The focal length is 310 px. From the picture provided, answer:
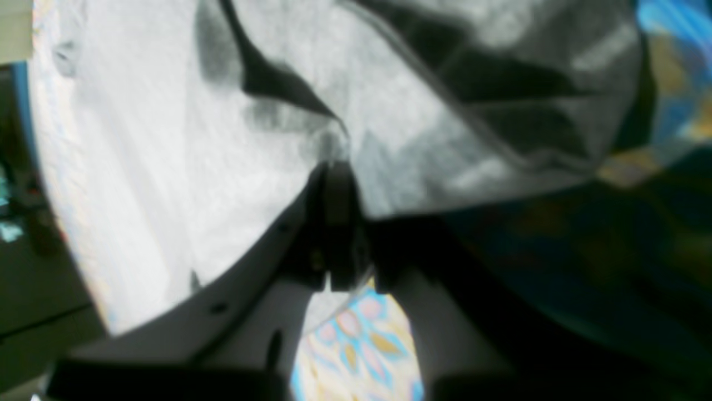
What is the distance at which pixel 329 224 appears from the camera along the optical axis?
0.303 feet

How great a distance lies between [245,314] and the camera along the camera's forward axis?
2.21 inches

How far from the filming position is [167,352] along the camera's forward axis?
47 mm

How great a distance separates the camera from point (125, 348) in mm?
48

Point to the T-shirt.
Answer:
(138, 138)

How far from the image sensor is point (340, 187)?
0.10 m

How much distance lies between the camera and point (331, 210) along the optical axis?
0.307 feet

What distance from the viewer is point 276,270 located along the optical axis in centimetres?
6.9

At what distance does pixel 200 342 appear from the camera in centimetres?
4.9

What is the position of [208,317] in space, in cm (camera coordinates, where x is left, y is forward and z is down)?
(2.7, 5.5, 2.1)
